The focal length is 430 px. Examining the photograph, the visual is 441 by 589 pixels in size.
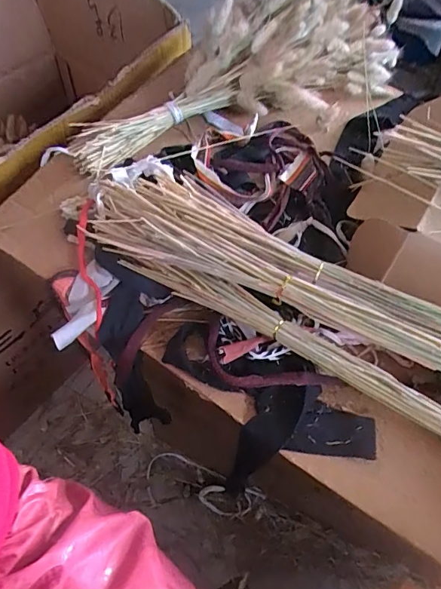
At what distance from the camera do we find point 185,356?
0.38m

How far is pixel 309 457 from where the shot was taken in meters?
0.35

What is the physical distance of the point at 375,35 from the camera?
594 millimetres

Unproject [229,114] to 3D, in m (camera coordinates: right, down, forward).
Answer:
(0.011, -0.211, 0.544)

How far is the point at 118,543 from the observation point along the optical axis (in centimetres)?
27.4

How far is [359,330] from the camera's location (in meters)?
0.32

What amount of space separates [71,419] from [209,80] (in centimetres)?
71.4

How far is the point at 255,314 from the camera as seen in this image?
370 mm

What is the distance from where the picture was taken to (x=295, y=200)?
0.48m

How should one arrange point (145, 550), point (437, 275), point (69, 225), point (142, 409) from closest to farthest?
point (145, 550) < point (437, 275) < point (69, 225) < point (142, 409)

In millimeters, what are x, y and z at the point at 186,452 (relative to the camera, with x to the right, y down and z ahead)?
(-70, 326, 860)

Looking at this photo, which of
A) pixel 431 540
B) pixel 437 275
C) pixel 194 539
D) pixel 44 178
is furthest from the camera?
pixel 194 539

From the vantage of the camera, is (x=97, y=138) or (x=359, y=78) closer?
(x=97, y=138)

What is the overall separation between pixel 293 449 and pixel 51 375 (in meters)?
0.64

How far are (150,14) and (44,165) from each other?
394 mm

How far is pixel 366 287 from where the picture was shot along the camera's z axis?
0.36 metres

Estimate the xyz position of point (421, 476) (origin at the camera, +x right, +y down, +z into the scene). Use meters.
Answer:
(0.168, 0.152, 0.346)

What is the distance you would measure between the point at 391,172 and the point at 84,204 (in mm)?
305

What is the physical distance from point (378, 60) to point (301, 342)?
40.3cm

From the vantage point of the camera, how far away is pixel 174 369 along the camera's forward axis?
387 mm

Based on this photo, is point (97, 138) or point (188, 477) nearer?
point (97, 138)

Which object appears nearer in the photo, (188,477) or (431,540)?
(431,540)

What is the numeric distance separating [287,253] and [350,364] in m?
0.11
